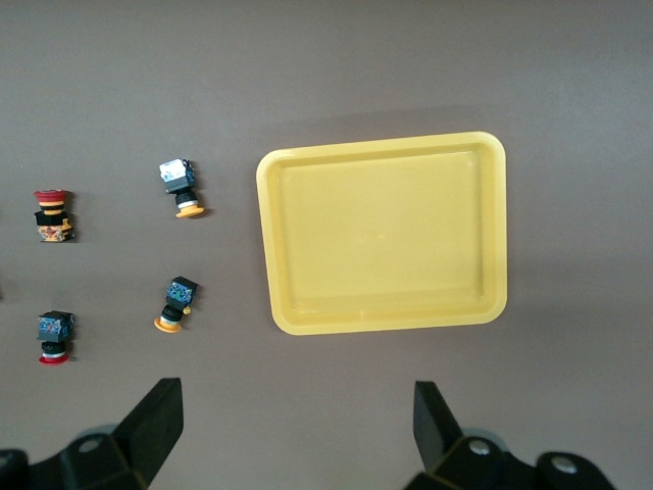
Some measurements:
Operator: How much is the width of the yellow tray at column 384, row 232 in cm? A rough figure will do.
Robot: 33
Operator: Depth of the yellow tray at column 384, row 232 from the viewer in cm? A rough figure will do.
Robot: 57
